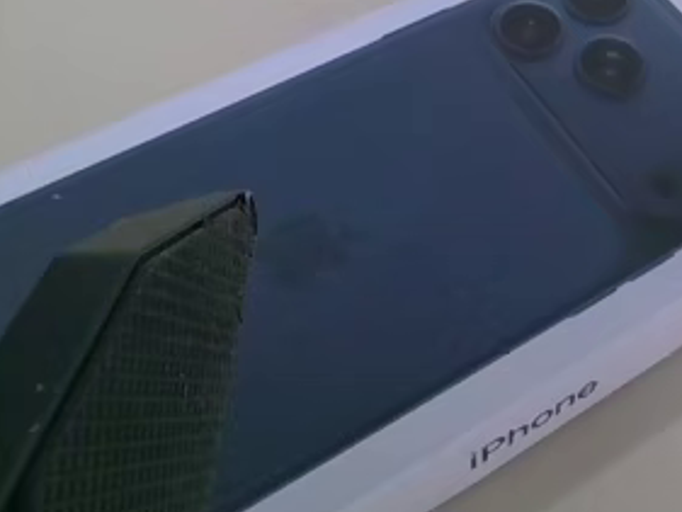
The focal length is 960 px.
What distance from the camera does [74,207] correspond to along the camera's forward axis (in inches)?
7.54

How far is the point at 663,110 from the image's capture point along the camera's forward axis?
0.189 metres

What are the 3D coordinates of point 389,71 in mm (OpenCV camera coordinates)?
(10, -39, 201)

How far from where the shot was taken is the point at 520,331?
16.9cm

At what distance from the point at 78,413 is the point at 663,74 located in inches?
6.30

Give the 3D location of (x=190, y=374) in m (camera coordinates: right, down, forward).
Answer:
(-0.013, 0.010, 0.088)

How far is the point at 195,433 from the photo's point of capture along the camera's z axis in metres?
0.088

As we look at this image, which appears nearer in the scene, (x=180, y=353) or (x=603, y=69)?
(x=180, y=353)

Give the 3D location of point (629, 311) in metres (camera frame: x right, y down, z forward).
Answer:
(0.052, 0.010, 0.169)

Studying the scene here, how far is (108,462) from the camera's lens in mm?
72

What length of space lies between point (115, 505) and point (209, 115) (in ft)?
0.443

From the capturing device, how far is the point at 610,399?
0.607 feet

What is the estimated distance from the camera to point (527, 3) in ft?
0.679

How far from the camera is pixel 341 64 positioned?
203mm

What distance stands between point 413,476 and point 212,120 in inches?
3.27

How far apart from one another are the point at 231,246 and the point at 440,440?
7.5cm

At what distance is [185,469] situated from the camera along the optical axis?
8.6 centimetres

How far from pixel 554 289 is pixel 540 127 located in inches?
1.45

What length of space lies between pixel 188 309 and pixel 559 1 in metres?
0.148
